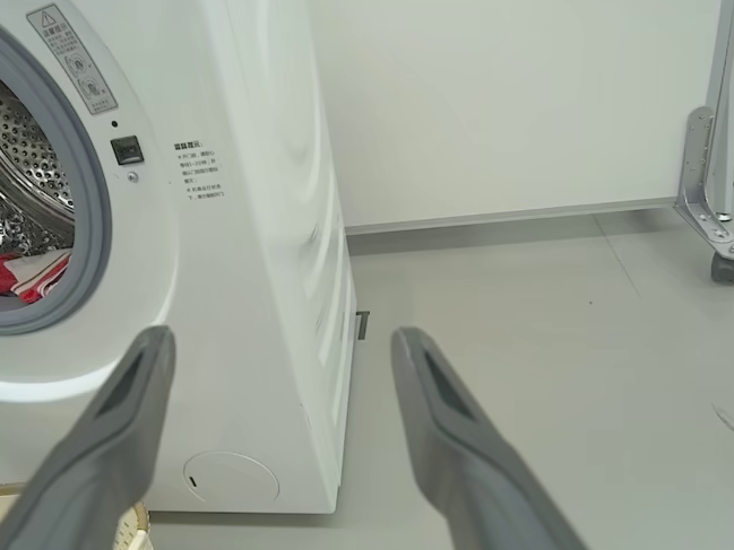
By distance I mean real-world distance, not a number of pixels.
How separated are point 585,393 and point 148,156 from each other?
624 millimetres

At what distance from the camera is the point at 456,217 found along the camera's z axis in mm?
1064

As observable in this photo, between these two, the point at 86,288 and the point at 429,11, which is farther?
the point at 429,11

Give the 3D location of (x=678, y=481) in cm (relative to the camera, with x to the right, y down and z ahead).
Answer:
(33.3, 22.5, 64.1)

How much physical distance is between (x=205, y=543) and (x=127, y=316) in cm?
30.3

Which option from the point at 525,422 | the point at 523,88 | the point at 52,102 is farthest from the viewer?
the point at 523,88

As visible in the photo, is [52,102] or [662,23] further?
[662,23]

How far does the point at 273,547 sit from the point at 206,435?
0.167m

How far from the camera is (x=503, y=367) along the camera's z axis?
0.830m

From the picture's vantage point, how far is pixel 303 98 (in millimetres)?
628

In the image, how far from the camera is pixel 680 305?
0.915 metres

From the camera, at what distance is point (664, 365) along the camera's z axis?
0.805 m

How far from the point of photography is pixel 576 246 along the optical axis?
1096mm

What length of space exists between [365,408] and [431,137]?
0.473 metres

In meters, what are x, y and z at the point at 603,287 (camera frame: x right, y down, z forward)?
(0.375, 0.023, 0.980)

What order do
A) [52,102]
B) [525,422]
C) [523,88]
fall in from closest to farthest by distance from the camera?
1. [52,102]
2. [525,422]
3. [523,88]

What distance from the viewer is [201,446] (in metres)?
0.549

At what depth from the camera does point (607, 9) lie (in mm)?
891

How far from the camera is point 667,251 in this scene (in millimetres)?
1048

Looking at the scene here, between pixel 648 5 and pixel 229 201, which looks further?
pixel 648 5

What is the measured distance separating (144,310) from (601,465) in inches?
21.16

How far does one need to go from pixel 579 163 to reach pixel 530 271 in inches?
7.48

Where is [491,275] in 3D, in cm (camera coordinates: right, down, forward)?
(21.5, 0.1, 104.6)
